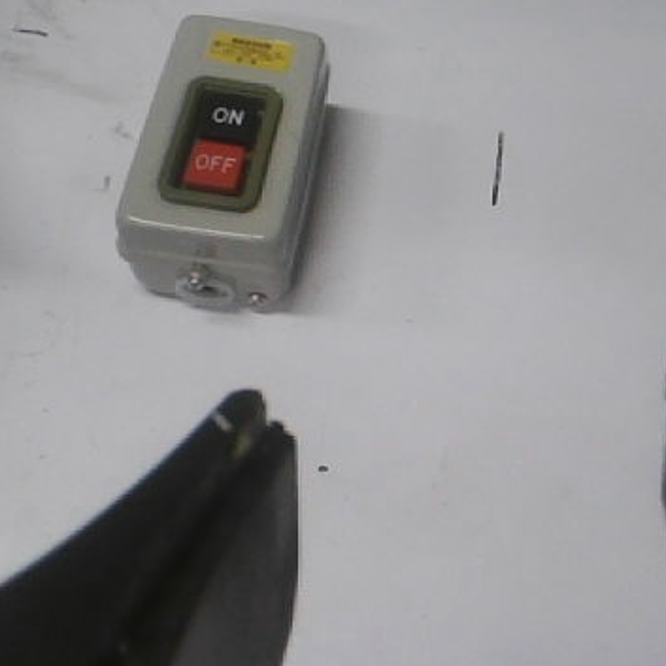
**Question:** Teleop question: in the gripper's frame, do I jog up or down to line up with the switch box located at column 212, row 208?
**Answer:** down

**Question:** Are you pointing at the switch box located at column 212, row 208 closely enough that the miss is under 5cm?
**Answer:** no

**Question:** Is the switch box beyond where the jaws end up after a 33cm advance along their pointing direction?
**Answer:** no

